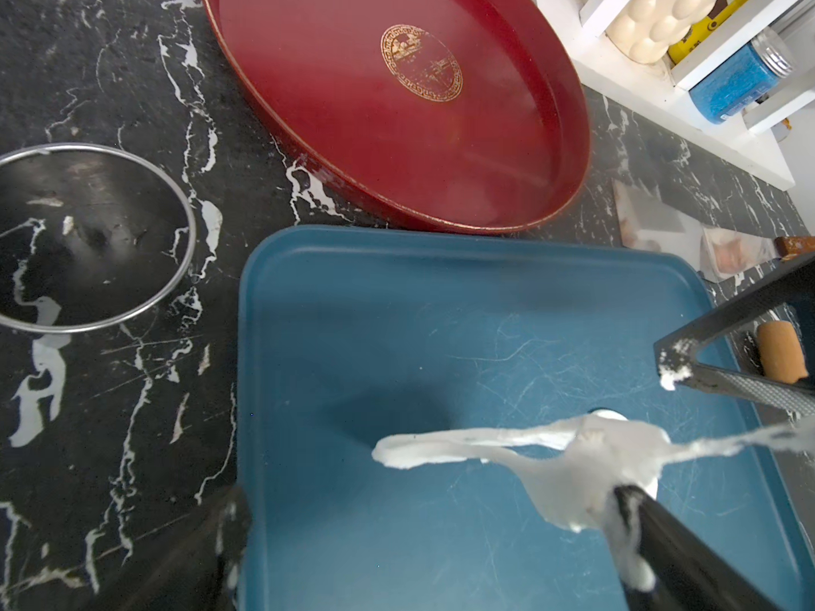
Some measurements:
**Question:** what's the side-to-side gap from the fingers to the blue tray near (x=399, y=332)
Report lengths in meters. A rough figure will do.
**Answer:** Left: 0.02 meters

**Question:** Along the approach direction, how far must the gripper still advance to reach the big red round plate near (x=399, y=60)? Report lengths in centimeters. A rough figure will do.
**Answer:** About 27 centimeters

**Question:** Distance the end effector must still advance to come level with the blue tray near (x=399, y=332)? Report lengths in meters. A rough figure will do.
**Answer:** About 0.12 meters

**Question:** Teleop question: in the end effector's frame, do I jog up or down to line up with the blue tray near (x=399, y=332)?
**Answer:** Down

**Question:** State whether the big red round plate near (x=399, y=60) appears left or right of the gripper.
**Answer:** Left

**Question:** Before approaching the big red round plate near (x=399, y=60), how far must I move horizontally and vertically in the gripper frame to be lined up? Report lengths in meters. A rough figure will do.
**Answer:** Left: 0.02 meters and up: 0.10 meters

